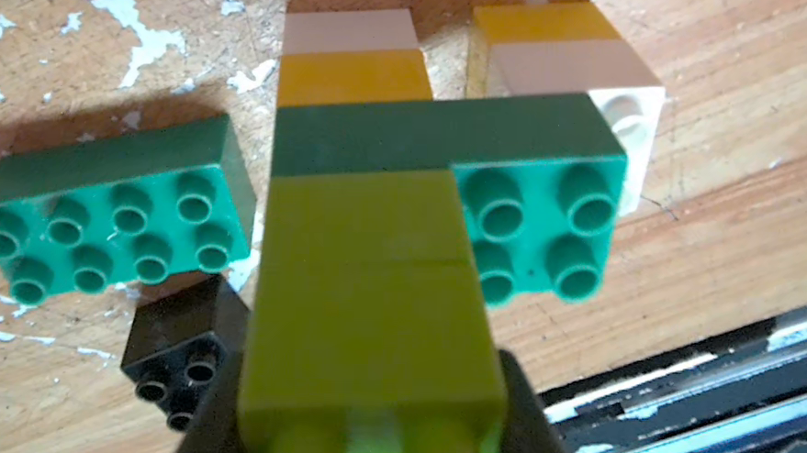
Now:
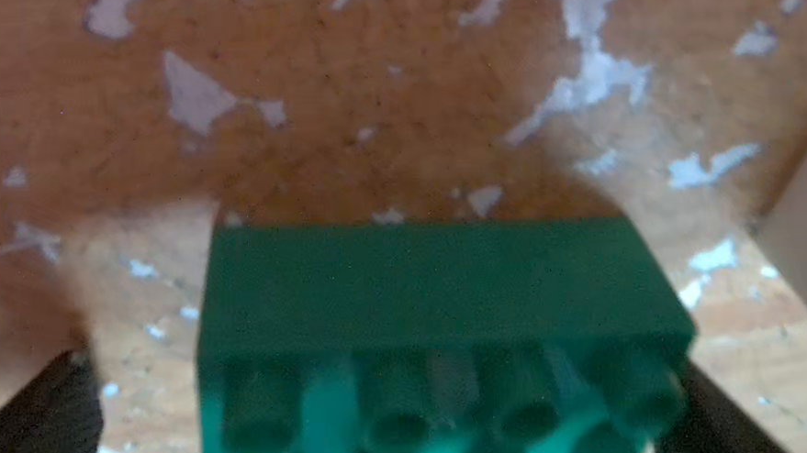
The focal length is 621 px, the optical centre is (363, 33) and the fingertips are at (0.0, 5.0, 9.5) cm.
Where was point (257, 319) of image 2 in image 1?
[1, 194]
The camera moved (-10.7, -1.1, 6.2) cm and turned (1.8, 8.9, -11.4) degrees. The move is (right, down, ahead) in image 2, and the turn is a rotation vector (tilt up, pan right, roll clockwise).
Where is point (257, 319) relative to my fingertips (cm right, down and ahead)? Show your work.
Same point in image 1: (1, 194)
Lens distortion: small
Corrected for the turn = (1, 194) rotated by (-1.8, -8.9, 11.4) degrees = (-177, 140)
Shift in x = -177 - 257 = -434 px
Pixels from centre = -177 - 363 = -540 px
Depth = (focal length * move right - pixels from centre * move ahead) / shift = (621 * (-10.7) - (-540) * 6.2) / (-434) = (-6644.7 - (-3348)) / (-434) = -3296.7 / (-434) = 7.6 cm
Right of the camera: about -1.3 cm
Down from the camera: about 3.3 cm
Offset = (right, down, depth) - fingertips = (-1.3, 3.3, 7.6) - (0.0, 5.0, 9.5) = (-1.3, -1.7, -1.9) cm
If I closed now, would that point be between the fingertips? no
